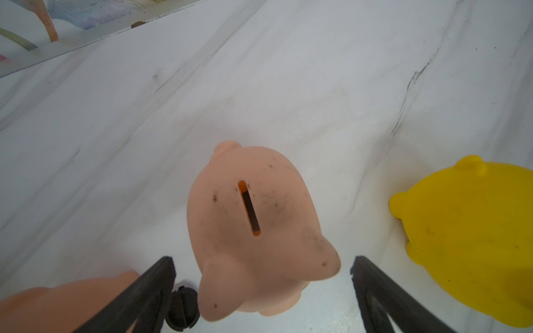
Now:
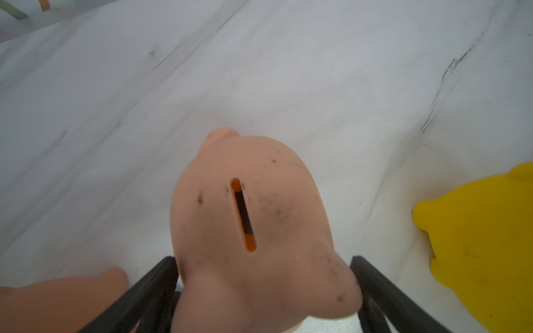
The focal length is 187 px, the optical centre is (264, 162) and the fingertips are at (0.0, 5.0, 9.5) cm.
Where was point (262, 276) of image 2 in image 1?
[264, 252]
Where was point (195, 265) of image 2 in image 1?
[213, 249]
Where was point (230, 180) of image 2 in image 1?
[238, 182]
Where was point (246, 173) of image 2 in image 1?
[249, 176]
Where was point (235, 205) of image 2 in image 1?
[243, 201]
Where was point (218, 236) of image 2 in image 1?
[229, 224]
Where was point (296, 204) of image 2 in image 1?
[289, 198]
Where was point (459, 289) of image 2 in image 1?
[426, 264]
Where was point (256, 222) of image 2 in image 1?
[260, 213]
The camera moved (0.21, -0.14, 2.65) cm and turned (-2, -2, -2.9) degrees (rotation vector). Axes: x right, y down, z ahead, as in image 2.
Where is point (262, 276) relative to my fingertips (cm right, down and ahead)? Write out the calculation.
Match in image 1: (264, 252)
Lens distortion: small
Without the rotation = (264, 252) rotated by (2, 2, 2.9) degrees = (266, 244)
Disparity in y = 244 - 276 = -32 px
Pixels from centre = 244 - 162 = 82 px
Depth = (focal length * move down - pixels from centre * move ahead) / disparity = (187 * (-0.14) - 82 * 2.65) / (-32) = (-26.18 - 217.3) / (-32) = -243.48 / (-32) = 7.6 cm
Right of the camera ≈ -0.1 cm
Down from the camera ≈ 4.3 cm
From the fingertips = (right, down, depth) - fingertips = (-0.1, 4.3, 7.6) - (0.0, 5.0, 9.5) = (-0.1, -0.7, -1.9) cm
Would the fingertips close on that exact spot? maybe
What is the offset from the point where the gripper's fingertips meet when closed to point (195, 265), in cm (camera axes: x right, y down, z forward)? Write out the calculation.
Match in image 1: (213, 249)
Lens distortion: small
Without the rotation = (213, 249) rotated by (2, 2, 2.9) degrees = (217, 238)
Disparity in y = 238 - 265 = -27 px
Pixels from centre = 238 - 162 = 76 px
Depth = (focal length * move down - pixels from centre * move ahead) / disparity = (187 * (-0.14) - 76 * 2.65) / (-27) = (-26.18 - 201.4) / (-27) = -227.58 / (-27) = 8.4 cm
Right of the camera ≈ -3.1 cm
Down from the camera ≈ 4.3 cm
From the fingertips = (right, down, depth) - fingertips = (-3.1, 4.3, 8.4) - (0.0, 5.0, 9.5) = (-3.1, -0.7, -1.1) cm
Would the fingertips close on that exact spot? maybe
